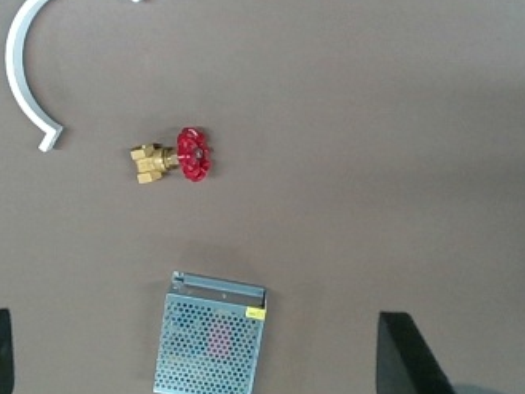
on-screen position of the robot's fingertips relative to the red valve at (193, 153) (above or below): below
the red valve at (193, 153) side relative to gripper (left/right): left
